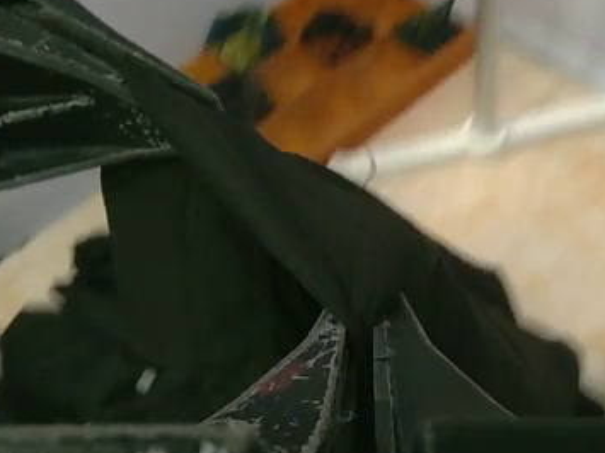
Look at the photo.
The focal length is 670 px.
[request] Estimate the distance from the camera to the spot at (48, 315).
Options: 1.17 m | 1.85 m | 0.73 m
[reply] 0.73 m
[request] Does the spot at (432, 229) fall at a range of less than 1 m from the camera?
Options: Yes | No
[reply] Yes
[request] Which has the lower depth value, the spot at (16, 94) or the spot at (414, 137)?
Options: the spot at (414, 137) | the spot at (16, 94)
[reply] the spot at (16, 94)
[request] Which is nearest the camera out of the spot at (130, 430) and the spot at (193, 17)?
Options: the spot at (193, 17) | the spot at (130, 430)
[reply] the spot at (130, 430)
